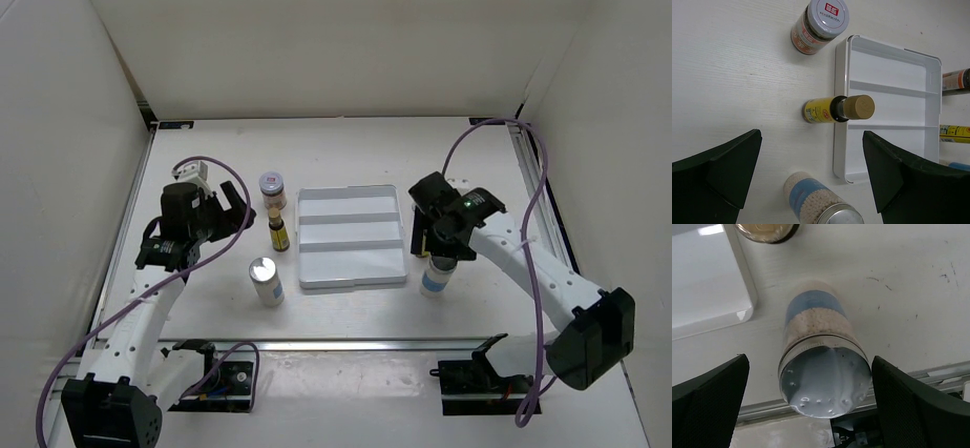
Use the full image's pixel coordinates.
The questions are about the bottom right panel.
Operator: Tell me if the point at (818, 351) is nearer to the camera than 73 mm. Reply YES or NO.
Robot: NO.
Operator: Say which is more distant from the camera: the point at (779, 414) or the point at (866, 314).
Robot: The point at (779, 414).
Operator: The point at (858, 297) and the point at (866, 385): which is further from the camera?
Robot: The point at (858, 297).
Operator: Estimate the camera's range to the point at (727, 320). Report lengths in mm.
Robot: 270 mm.
